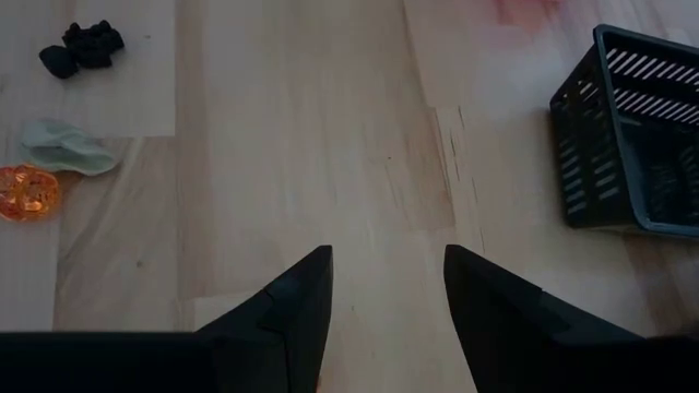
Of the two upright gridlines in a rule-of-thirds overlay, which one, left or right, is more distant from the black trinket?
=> right
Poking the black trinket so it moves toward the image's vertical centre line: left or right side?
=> left
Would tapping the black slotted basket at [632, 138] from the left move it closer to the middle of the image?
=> no
